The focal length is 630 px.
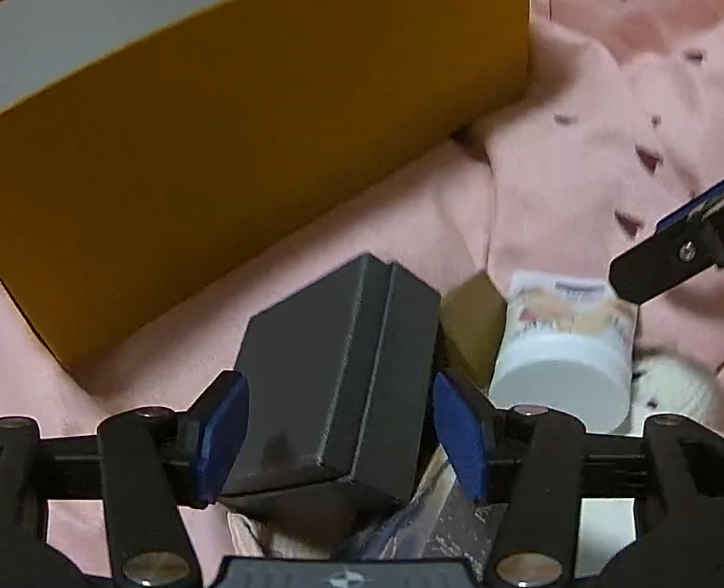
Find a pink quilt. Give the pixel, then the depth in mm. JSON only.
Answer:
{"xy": [665, 24], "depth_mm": 314}

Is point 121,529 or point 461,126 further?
point 461,126

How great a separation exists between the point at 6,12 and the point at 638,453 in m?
0.41

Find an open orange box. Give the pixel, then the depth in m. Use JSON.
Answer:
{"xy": [222, 141], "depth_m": 0.239}

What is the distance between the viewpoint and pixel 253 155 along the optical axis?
25.3 centimetres

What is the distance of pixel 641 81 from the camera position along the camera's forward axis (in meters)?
0.30

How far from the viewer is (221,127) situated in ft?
0.77

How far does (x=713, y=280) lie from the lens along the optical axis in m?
0.25

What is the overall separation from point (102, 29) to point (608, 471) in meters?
0.41

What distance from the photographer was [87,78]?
7.47 inches

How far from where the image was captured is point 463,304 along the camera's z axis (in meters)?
0.24

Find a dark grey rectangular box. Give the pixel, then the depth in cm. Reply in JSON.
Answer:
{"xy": [342, 389], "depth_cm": 17.0}

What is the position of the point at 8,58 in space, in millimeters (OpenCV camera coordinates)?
(-228, -146, 338)

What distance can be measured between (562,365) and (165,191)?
159 millimetres

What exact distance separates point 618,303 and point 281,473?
12.4cm

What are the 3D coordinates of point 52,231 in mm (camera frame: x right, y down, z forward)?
(-114, -21, 211)

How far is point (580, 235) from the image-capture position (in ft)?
0.89

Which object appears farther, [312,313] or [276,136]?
[276,136]

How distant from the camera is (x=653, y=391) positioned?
0.21m

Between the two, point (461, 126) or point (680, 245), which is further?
point (461, 126)
